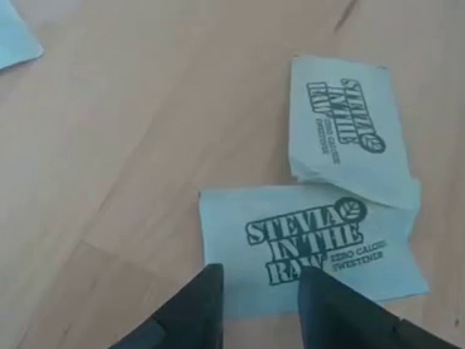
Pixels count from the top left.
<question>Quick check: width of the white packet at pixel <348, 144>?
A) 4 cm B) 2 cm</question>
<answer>A</answer>
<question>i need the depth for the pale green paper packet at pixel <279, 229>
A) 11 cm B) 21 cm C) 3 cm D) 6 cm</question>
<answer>A</answer>
